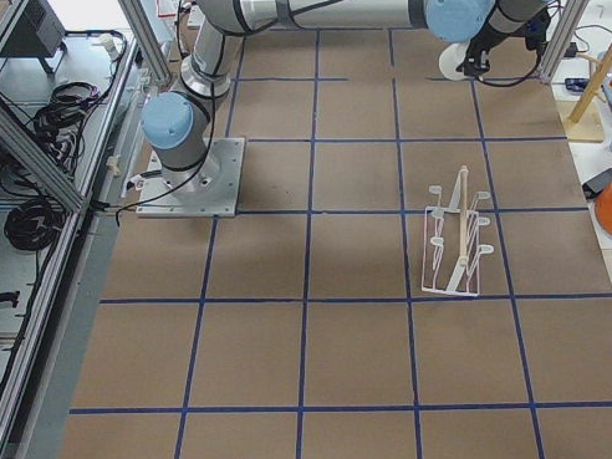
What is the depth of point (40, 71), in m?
2.371
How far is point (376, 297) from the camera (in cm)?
106.4
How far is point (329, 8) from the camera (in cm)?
64.6
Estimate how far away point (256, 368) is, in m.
0.988
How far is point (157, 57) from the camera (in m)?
1.316
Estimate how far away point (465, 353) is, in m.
1.000
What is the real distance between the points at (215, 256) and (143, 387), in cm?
32.6
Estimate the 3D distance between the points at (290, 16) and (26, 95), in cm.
228.1
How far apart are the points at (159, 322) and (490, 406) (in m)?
0.742
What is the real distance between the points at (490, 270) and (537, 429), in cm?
35.4
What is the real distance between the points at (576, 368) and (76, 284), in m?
1.932
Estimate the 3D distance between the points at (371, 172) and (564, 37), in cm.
65.3
